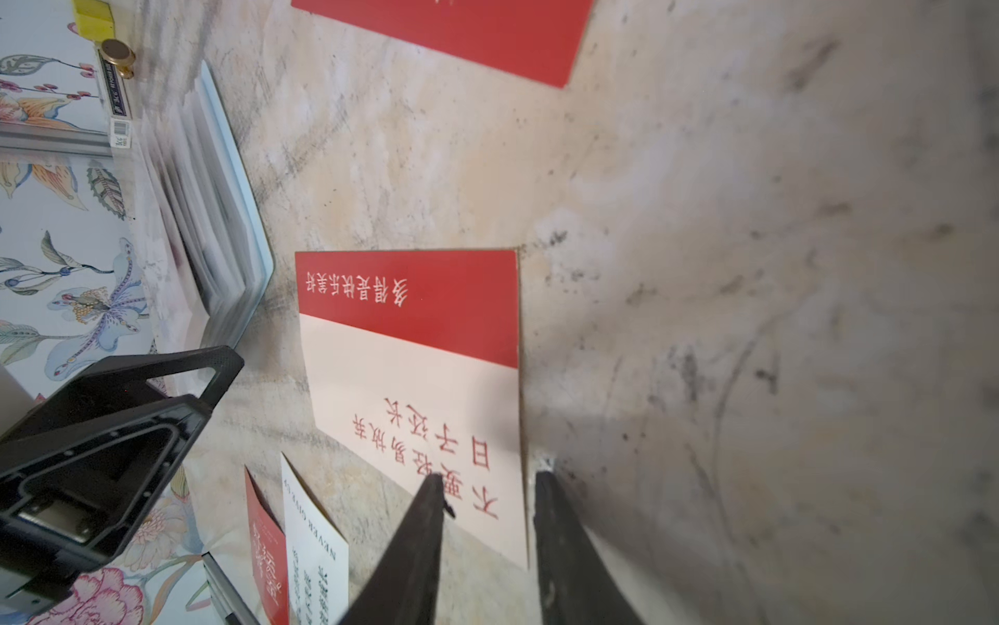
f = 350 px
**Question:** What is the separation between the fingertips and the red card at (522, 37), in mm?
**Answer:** 110 mm.

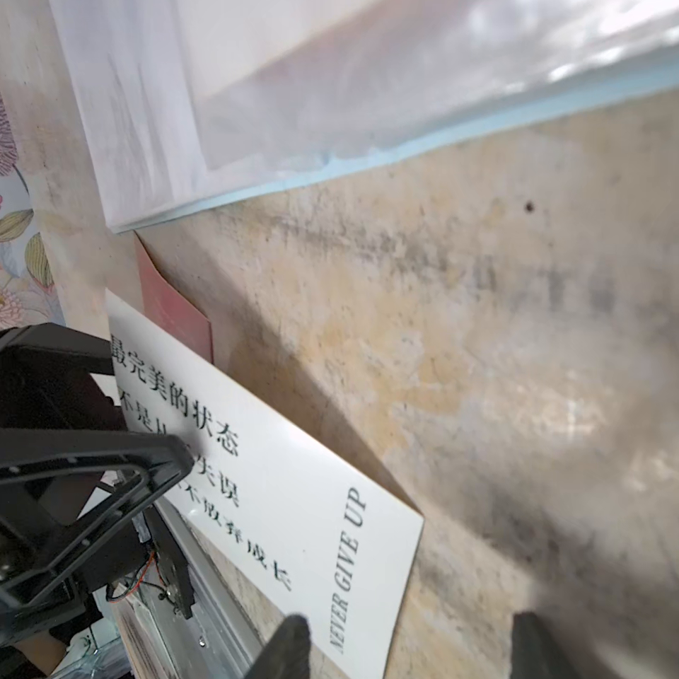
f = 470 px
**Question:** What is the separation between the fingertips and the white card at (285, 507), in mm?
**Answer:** 71 mm.

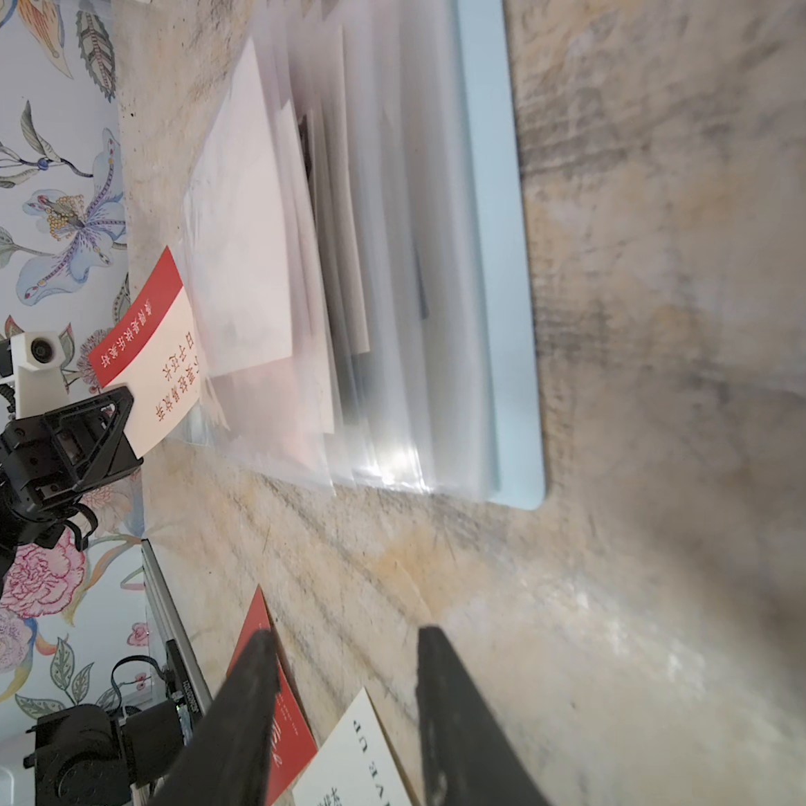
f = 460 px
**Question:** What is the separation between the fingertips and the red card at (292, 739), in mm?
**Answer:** 222 mm.

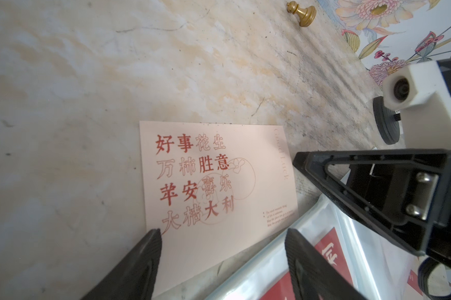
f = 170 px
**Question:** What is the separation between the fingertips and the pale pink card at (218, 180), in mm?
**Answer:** 42 mm.

